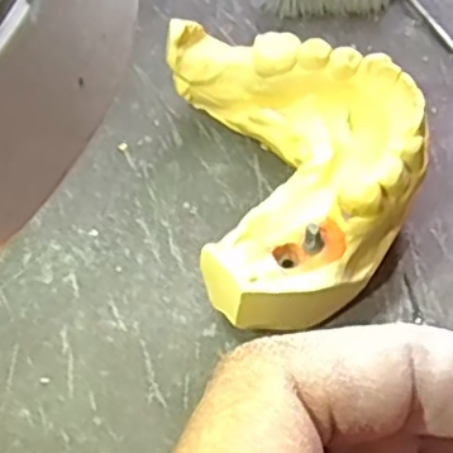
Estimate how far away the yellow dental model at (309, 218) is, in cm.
18.1
